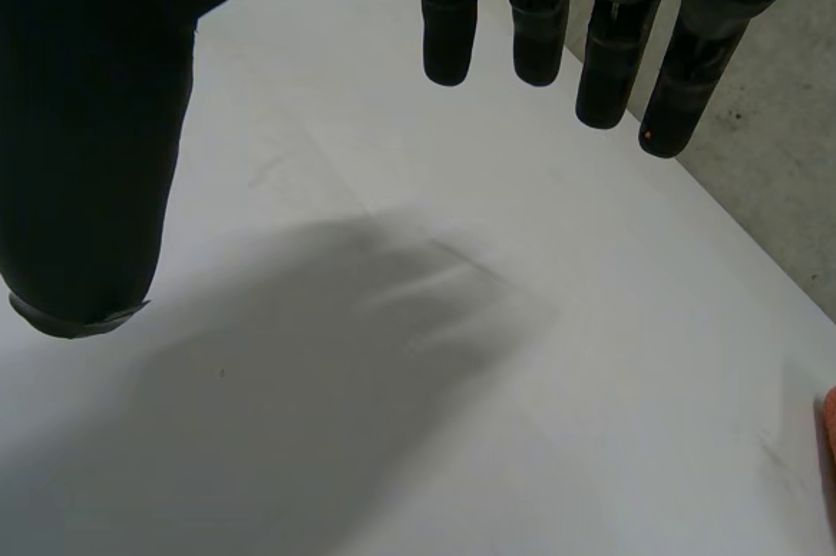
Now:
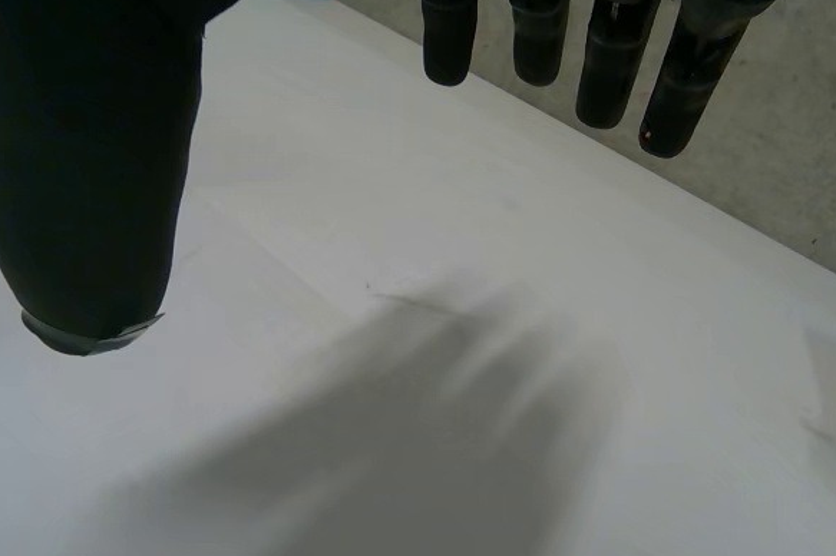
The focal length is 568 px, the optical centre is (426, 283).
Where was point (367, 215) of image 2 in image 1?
[428, 160]
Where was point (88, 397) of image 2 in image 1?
[183, 288]
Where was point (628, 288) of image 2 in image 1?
[643, 286]
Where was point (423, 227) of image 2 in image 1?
[476, 183]
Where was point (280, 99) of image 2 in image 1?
[360, 13]
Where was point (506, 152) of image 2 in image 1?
[559, 119]
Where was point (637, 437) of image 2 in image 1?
[625, 426]
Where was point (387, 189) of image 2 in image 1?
[449, 136]
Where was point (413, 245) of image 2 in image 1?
[465, 200]
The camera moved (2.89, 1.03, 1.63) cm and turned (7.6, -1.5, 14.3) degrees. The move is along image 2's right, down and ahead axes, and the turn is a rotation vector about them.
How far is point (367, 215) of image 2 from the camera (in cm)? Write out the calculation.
Match in image 1: (428, 160)
Lens distortion: small
With the camera's turn undone = (428, 160) rotated by (-7.6, 1.5, -14.3) degrees = (422, 238)
Parallax in x = 422 − 367 = 55 px
Pixels from centre = 422 − 426 = -4 px
Depth = (focal length × move right − pixels from centre × move ahead) ÷ parallax = (568 × 2.89 − (-4) × 1.63) ÷ 55 = (1641.52 − (-6.52)) ÷ 55 = 1648.04 ÷ 55 = 30.0 cm
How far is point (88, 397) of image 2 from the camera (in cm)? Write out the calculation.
Match in image 1: (183, 288)
Lens distortion: small
With the camera's turn undone = (183, 288) rotated by (-7.6, 1.5, -14.3) degrees = (215, 421)
Parallax in x = 215 − 88 = 127 px
Pixels from centre = 215 − 426 = -211 px
Depth = (focal length × move right − pixels from centre × move ahead) ÷ parallax = (568 × 2.89 − (-211) × 1.63) ÷ 127 = (1641.52 − (-343.93)) ÷ 127 = 1985.45 ÷ 127 = 15.6 cm
